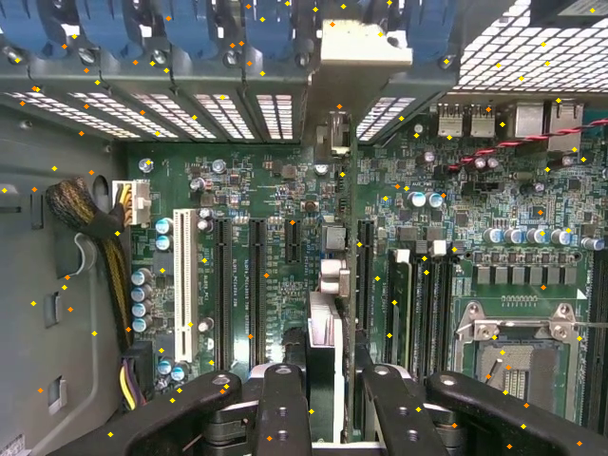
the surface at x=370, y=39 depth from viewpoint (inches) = 3.7
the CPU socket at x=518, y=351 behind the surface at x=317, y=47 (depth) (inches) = 4.8
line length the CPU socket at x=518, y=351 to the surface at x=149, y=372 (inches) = 8.7
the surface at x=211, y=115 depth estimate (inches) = 5.9
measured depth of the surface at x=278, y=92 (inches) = 4.7
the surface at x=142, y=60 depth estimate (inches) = 4.1
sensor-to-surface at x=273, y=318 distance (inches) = 8.7
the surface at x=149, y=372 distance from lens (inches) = 8.5
